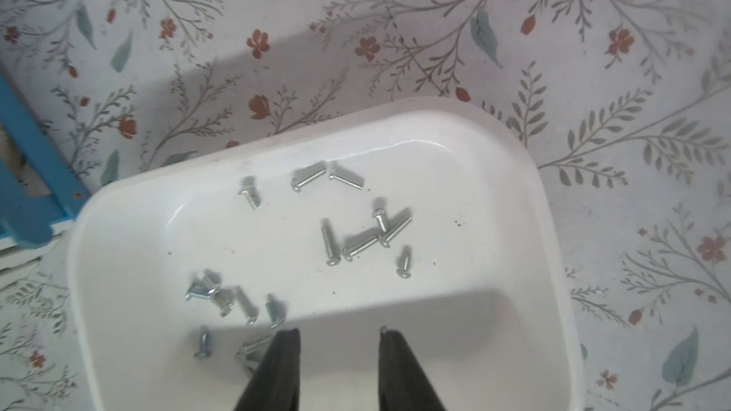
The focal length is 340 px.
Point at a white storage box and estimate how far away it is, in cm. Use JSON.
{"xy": [554, 280], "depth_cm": 13.7}
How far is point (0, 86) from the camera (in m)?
0.256
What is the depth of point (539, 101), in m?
0.195
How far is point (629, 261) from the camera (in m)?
0.189
